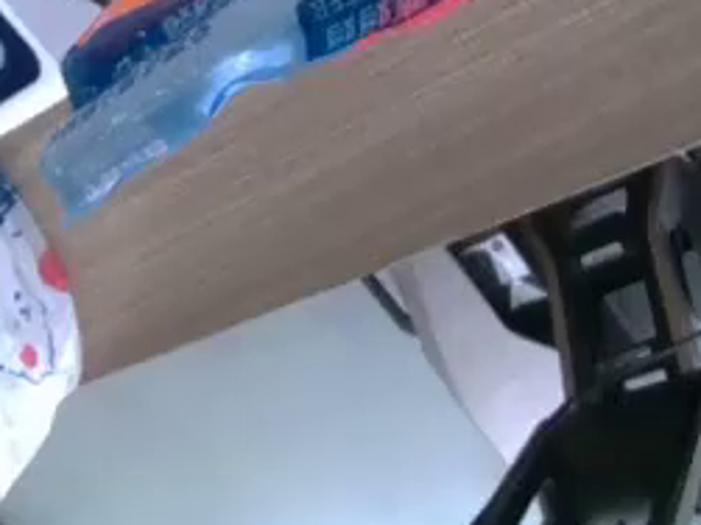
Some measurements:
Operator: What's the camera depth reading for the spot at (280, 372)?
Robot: approximately 1464 mm
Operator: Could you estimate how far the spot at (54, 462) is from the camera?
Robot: approximately 1789 mm
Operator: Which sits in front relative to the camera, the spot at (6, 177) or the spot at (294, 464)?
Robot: the spot at (6, 177)
